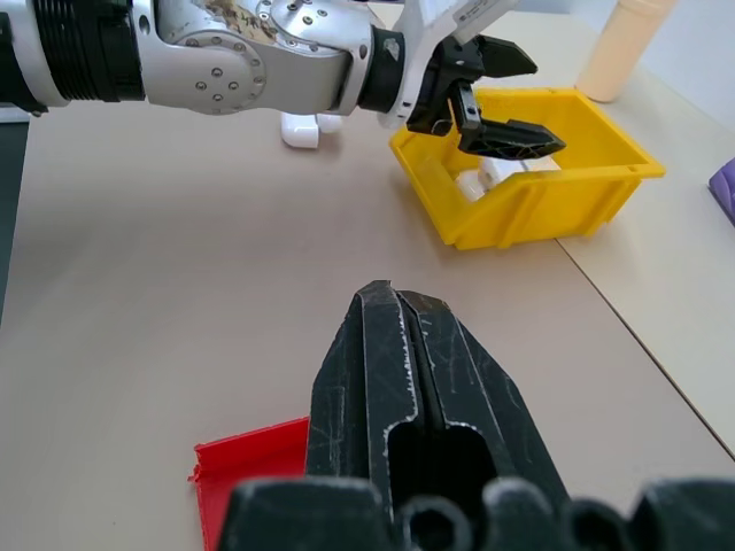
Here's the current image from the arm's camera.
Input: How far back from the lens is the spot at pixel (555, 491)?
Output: 56 millimeters
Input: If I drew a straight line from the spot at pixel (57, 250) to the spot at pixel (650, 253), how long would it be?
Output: 446 millimeters
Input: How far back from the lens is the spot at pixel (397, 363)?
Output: 65 millimeters
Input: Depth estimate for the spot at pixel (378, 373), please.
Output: 63 millimeters
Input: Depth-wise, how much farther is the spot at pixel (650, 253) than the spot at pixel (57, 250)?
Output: 101 millimeters
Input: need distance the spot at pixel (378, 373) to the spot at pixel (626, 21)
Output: 611 millimeters
